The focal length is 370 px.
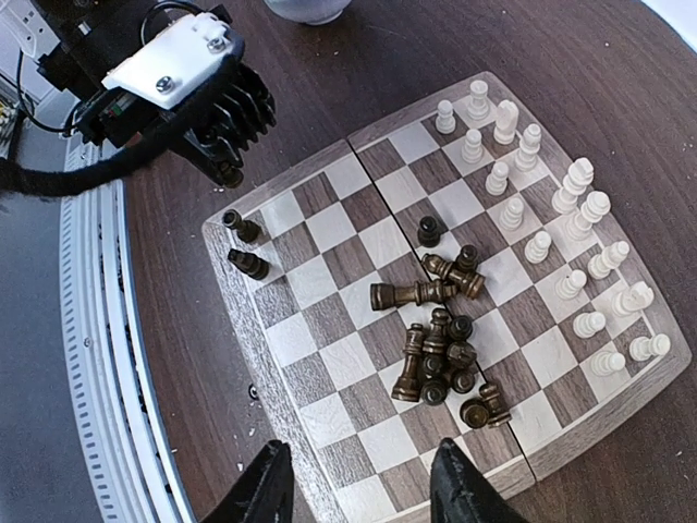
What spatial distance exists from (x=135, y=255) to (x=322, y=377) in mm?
245

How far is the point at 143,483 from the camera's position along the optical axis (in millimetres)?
264

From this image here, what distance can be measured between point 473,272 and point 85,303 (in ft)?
1.293

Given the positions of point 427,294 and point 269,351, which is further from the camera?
point 269,351

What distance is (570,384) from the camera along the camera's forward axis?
198 millimetres

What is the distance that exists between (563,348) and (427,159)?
0.165 meters

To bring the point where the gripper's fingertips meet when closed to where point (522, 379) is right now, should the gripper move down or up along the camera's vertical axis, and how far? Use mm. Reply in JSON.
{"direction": "down", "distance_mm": 21}

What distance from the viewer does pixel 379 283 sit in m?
0.247

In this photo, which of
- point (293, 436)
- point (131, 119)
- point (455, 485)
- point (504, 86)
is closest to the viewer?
point (455, 485)

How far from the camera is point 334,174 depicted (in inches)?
11.04

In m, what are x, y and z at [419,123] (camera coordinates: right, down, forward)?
(0.052, -0.107, 0.278)

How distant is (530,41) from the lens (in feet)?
1.025

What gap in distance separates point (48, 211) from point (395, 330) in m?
0.516

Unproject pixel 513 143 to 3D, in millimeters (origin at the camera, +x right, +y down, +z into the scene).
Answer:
(122, -88, 256)

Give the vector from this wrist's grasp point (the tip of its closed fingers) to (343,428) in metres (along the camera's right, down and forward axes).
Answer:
(-0.008, 0.056, 0.131)

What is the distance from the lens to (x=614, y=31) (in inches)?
11.65

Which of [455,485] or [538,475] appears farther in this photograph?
[538,475]

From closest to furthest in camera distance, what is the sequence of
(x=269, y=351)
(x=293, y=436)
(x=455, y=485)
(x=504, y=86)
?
(x=455, y=485) < (x=293, y=436) < (x=269, y=351) < (x=504, y=86)

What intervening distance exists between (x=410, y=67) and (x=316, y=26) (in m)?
0.145

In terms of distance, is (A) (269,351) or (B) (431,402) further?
(A) (269,351)

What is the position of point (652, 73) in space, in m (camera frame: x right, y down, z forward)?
(0.320, -0.198, 0.271)

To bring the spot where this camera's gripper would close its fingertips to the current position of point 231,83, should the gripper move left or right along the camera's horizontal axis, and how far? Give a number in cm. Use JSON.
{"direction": "left", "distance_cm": 4.3}

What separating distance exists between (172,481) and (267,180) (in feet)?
0.942

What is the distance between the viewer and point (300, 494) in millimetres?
234

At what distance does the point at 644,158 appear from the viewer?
25.0 centimetres

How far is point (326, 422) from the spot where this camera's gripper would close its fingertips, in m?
0.146

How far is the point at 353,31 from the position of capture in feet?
1.206
